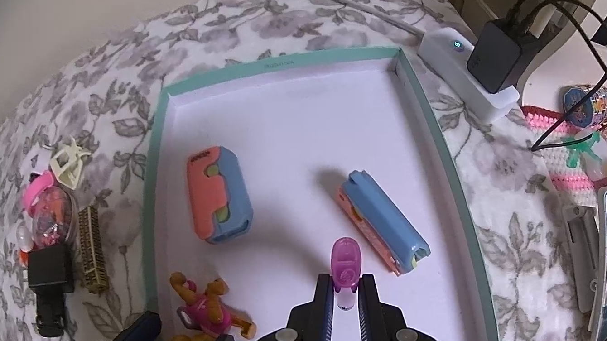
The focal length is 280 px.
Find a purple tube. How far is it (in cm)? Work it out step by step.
Location: (345, 264)
Opposite edges: (331, 273), (360, 273)
Apparent size = 360 - 331 = 29 px
Actual size: about 1.2 cm
Depth = focal length * actual size / apparent size = 280 * 1.2 / 29 = 11.6 cm
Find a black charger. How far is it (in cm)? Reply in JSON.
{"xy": [504, 51], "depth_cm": 17.1}
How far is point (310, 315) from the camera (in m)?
0.089
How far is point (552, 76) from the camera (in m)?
0.231
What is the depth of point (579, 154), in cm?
25.3
